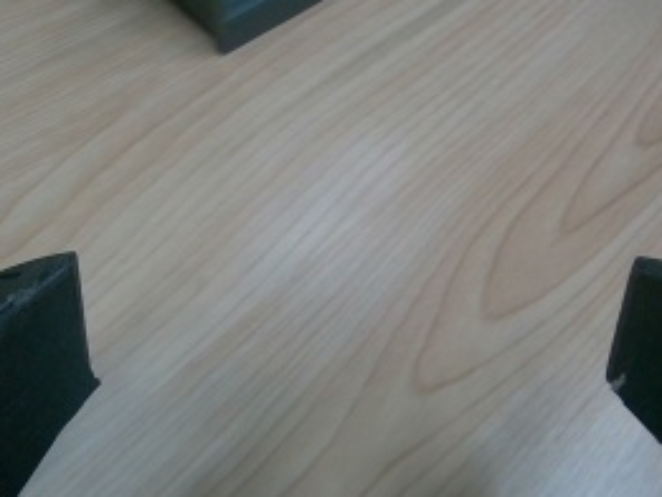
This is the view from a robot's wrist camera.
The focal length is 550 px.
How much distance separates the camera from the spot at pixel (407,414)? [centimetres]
13.0 centimetres
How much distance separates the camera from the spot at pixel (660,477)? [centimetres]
12.5 centimetres
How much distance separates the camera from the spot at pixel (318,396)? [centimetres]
13.1 centimetres
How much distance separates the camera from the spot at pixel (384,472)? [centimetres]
12.2 centimetres
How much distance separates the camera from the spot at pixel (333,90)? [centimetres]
19.5 centimetres
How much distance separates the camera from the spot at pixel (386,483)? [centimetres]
12.1 centimetres
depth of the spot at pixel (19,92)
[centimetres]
18.7 centimetres
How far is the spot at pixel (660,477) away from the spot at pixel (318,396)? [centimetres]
7.8 centimetres
